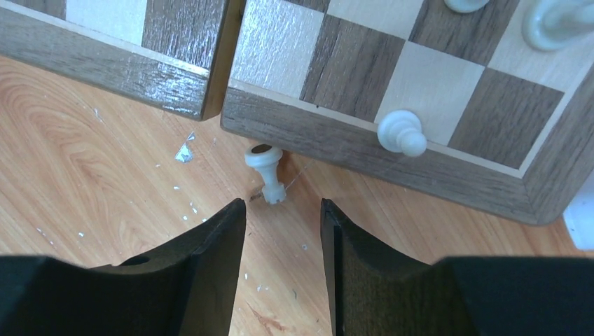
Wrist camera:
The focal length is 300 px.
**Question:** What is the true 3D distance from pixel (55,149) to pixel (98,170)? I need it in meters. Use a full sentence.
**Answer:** The actual distance between pixel (55,149) and pixel (98,170) is close to 0.025 meters.

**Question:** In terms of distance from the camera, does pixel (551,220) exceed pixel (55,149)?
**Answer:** nope

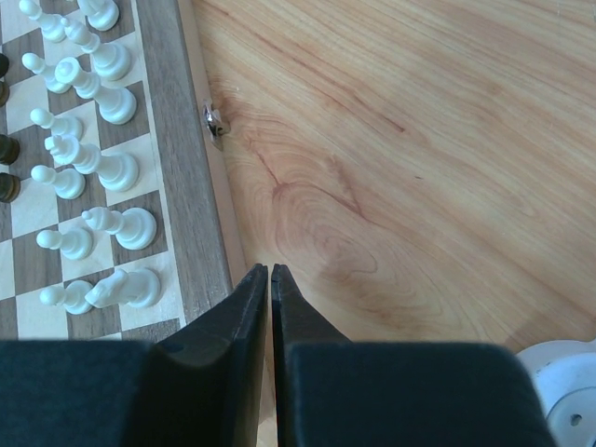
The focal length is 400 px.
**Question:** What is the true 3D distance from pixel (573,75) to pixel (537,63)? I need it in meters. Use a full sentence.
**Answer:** The actual distance between pixel (573,75) and pixel (537,63) is close to 0.015 meters.

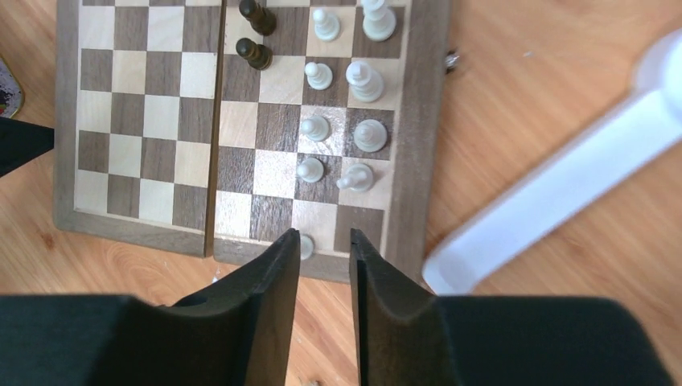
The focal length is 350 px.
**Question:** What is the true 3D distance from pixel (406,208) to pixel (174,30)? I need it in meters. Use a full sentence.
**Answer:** The actual distance between pixel (406,208) and pixel (174,30) is close to 0.195 meters.

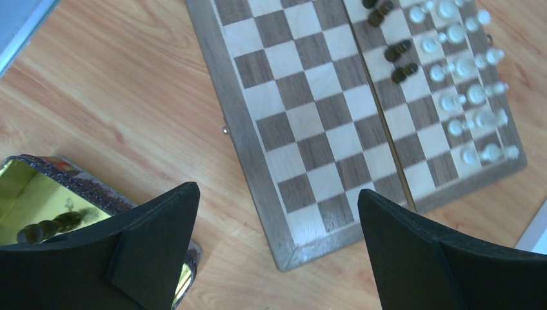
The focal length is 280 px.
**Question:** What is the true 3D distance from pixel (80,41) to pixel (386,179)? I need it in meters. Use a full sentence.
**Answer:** The actual distance between pixel (80,41) and pixel (386,179) is close to 0.324 meters.

